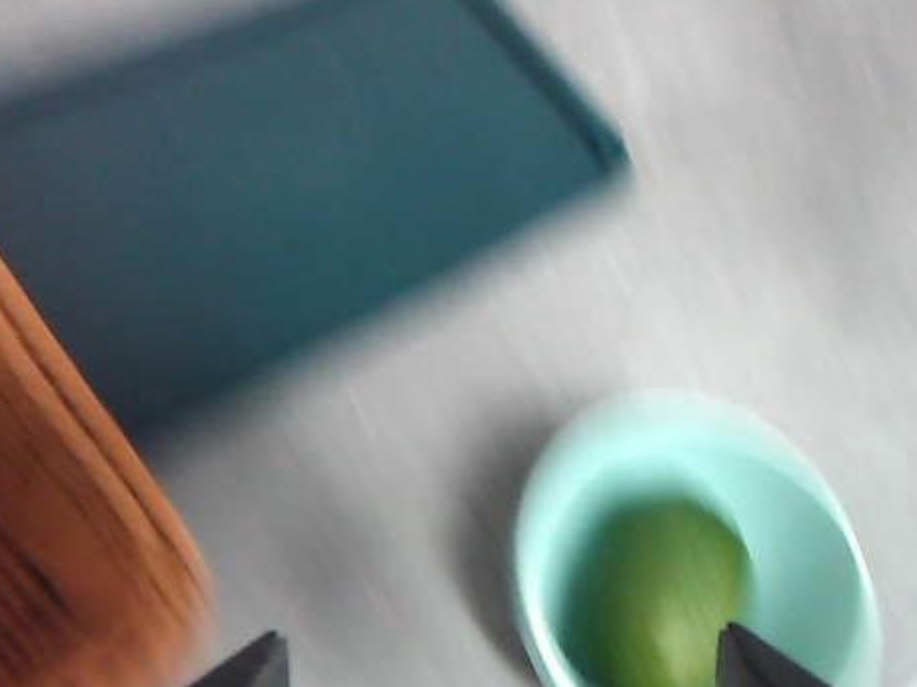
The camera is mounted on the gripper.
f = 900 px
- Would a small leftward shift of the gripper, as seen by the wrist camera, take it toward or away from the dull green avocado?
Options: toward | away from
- away from
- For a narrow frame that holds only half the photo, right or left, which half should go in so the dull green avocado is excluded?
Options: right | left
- left
